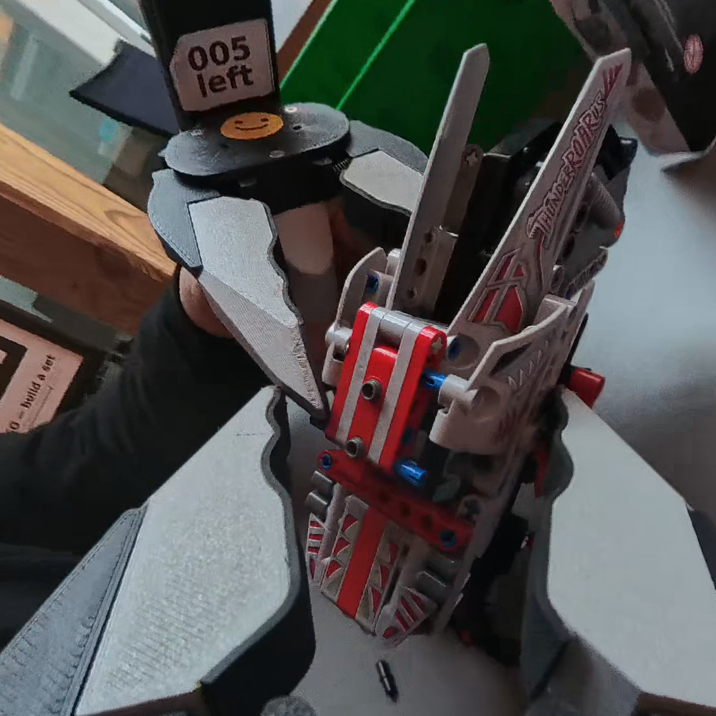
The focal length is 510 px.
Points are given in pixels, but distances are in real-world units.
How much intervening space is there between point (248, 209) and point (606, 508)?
0.513 ft

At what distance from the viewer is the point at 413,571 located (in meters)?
0.129

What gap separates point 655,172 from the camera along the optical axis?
0.798ft

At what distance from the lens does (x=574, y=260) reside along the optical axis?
0.137 meters

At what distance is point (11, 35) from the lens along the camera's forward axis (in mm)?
4200

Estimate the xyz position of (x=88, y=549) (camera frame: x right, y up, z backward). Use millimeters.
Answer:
(-219, -165, -431)

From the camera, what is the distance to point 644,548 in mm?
73

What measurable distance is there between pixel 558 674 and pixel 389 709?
190 mm

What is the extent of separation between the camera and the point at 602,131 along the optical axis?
0.395 feet

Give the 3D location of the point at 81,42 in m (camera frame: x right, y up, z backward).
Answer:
(-1.934, 2.201, -4.421)

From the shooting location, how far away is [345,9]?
476 mm

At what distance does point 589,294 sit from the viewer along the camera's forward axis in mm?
131

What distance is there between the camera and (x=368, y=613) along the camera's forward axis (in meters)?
0.138

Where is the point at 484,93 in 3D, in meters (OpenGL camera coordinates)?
(0.082, 0.157, -0.337)
